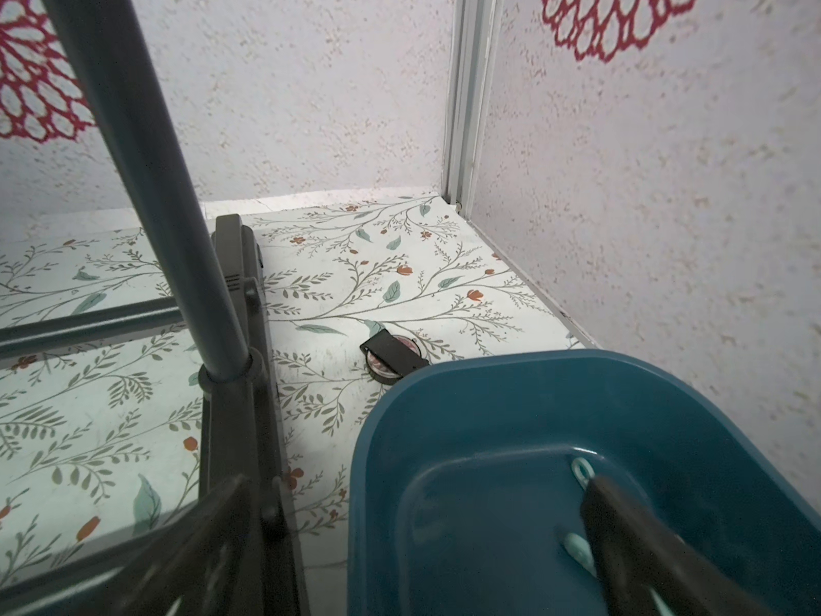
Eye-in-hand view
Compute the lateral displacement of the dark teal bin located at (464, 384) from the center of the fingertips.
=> right by 2.1cm
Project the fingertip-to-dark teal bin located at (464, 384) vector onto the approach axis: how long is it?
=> 7.4cm
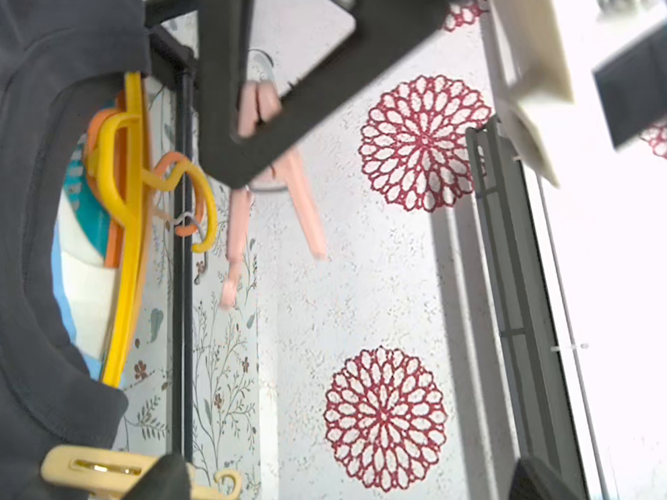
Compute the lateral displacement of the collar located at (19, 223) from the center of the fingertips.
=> left by 14.5cm
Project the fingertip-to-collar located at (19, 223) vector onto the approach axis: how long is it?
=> 11.1cm
